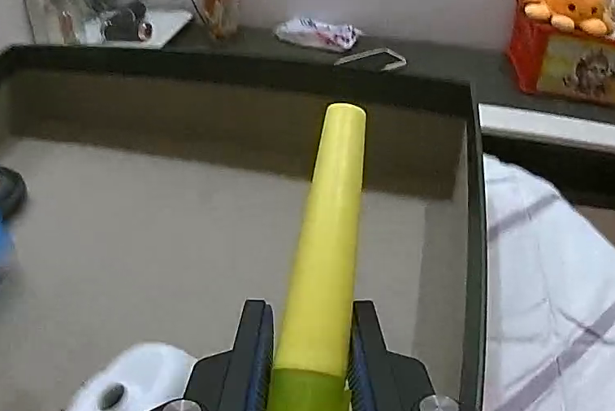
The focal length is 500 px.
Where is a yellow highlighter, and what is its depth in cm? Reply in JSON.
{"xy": [307, 410], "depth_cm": 9.5}
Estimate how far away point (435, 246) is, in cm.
21.0
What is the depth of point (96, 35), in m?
1.063
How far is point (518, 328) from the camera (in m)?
0.180
